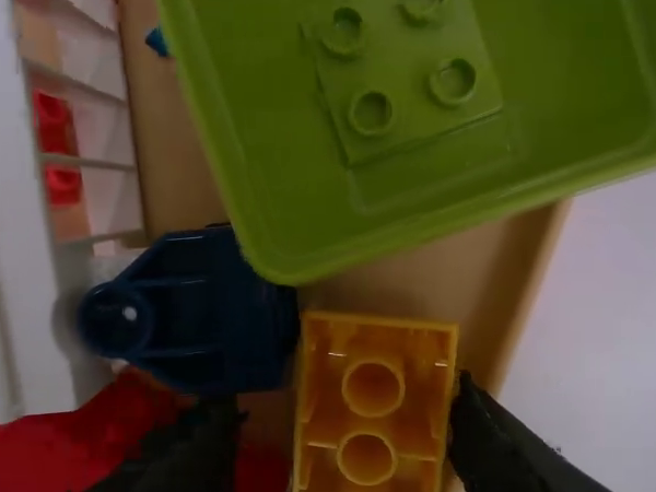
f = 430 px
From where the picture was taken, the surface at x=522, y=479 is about 6.1 cm away.
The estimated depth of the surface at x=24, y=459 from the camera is 9.1 cm.
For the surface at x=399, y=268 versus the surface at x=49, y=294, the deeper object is the surface at x=399, y=268.
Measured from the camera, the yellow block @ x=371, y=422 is 8.6 cm away.
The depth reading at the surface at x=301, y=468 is 8.8 cm.
